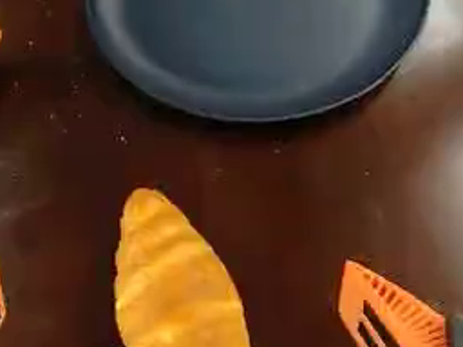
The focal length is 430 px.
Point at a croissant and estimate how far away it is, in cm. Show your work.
Pixel: (176, 297)
Endpoints: (125, 345), (235, 290)
Size in pixels = sqrt((235 - 125)^2 + (345 - 290)^2) = 123 px
Actual size: about 6.5 cm
Distance = focal length * actual size / size in pixels = 430 * 6.5 / 123 = 22.7 cm
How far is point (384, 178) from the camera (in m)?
0.283
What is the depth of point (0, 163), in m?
0.311
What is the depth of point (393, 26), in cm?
31.1
